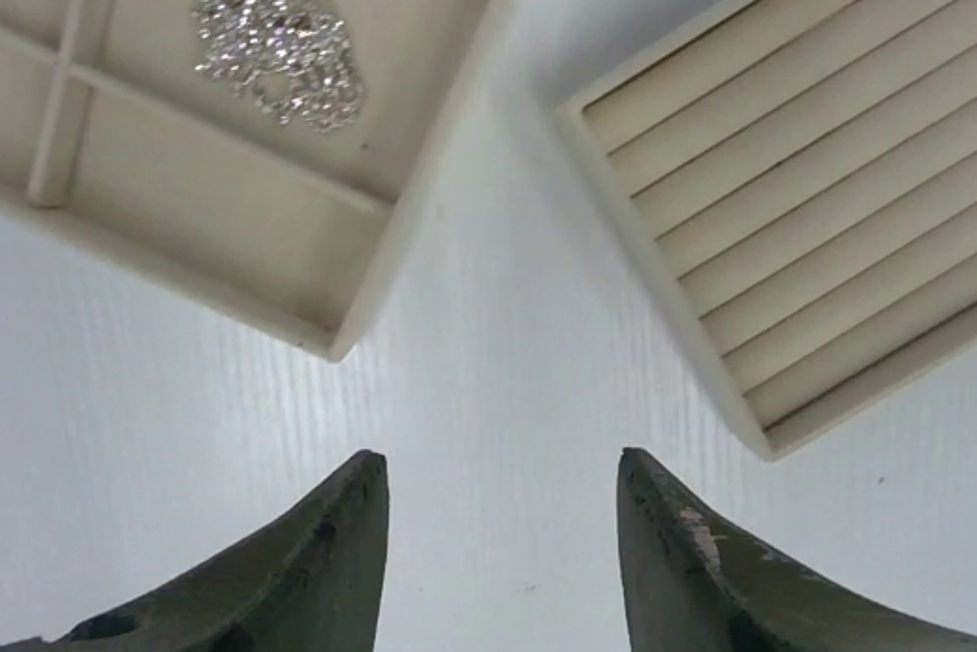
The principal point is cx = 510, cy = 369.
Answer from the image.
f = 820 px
Compute the position of the jewelry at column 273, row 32 relative to the camera in centimeters. Axis convention: x right, y down, z forward.
=> -7.4, -10.5, 25.1
